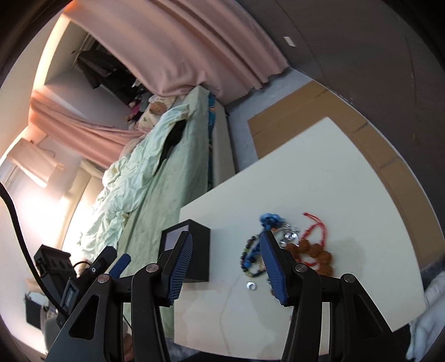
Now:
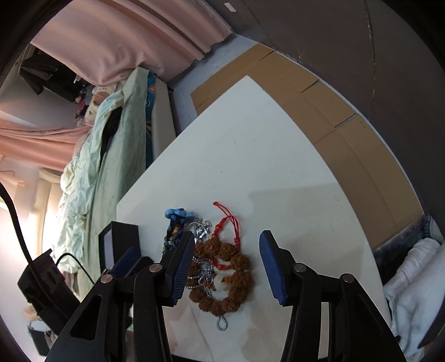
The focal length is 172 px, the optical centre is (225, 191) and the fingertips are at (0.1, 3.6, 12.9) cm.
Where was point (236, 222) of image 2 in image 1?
[324, 228]
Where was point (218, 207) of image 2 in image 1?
[308, 216]
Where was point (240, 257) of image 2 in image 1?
[327, 255]
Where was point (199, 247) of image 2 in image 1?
[290, 247]
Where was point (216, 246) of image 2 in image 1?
[305, 246]
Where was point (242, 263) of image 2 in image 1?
[329, 258]
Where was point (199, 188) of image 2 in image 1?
[290, 201]
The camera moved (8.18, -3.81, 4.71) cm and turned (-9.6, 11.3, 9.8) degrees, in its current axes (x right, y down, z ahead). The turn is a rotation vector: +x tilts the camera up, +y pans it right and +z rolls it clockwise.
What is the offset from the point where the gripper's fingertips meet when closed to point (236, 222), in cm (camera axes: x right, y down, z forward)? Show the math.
Match in image 1: (324, 228)
Lens distortion: too large to triangulate
Estimated depth: about 17.6 cm
Right of the camera = (x - centre x) * depth / focal length = (236 - 225) * 17.6 / 172 = 1.1 cm
Down from the camera = (y - centre y) * depth / focal length = (222 - 191) * 17.6 / 172 = 3.2 cm
Offset = (right, down, depth) - fingertips = (1.1, 3.2, 17.6) - (0.1, 3.6, 12.9) = (1.0, -0.4, 4.7) cm
Between the fingers? no
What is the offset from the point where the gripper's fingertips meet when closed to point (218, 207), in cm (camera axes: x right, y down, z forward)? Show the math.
Match in image 1: (308, 216)
Lens distortion: too large to triangulate
Estimated depth: about 19.5 cm
Right of the camera = (x - centre x) * depth / focal length = (218 - 225) * 19.5 / 172 = -0.8 cm
Down from the camera = (y - centre y) * depth / focal length = (207 - 191) * 19.5 / 172 = 1.8 cm
Offset = (right, down, depth) - fingertips = (-0.8, 1.8, 19.5) - (0.1, 3.6, 12.9) = (-0.9, -1.8, 6.6) cm
Between the fingers? no
